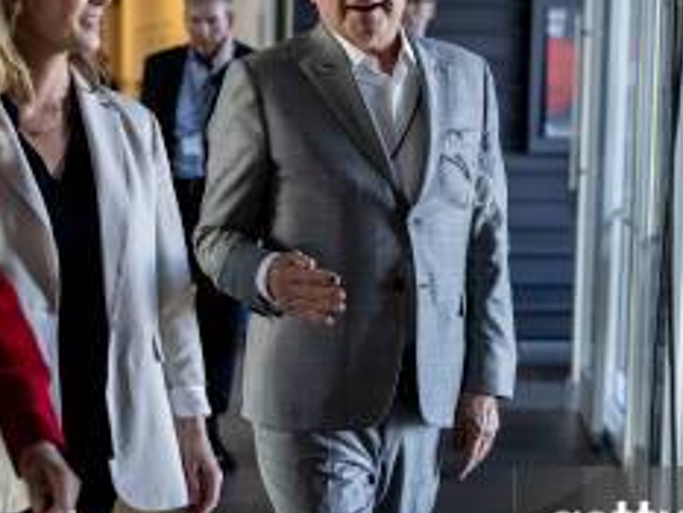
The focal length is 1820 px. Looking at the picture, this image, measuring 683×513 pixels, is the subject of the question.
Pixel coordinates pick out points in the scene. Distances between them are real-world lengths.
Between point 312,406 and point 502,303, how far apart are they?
42 centimetres

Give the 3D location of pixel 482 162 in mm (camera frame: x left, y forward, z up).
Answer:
(-234, 3029, 155)

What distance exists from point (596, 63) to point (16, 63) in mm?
4913

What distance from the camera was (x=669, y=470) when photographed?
3971 mm

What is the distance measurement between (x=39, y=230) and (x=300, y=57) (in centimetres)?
62

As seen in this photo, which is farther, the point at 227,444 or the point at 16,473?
the point at 227,444

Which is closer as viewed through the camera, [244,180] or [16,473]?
[16,473]

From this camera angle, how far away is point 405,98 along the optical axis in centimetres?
295

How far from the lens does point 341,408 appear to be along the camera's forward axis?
2.84 meters

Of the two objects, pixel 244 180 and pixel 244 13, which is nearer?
pixel 244 180

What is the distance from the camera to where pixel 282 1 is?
959 cm

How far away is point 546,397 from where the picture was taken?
8503 mm

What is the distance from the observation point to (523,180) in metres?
9.98

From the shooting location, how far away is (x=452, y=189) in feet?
9.69

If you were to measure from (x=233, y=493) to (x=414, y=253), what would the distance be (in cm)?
348

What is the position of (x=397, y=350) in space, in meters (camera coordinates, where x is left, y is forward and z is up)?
(-0.09, 2.85, -0.15)

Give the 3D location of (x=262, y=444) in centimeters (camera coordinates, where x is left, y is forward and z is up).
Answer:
(13, 292, -30)

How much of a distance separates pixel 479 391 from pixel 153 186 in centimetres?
66

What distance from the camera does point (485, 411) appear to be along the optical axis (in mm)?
3005

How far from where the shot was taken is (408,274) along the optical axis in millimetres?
2869

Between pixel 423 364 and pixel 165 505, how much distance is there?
0.51 metres

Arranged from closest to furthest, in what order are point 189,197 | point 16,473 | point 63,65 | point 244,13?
point 16,473, point 63,65, point 189,197, point 244,13

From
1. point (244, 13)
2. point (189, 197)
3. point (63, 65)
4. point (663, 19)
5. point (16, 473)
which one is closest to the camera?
point (16, 473)
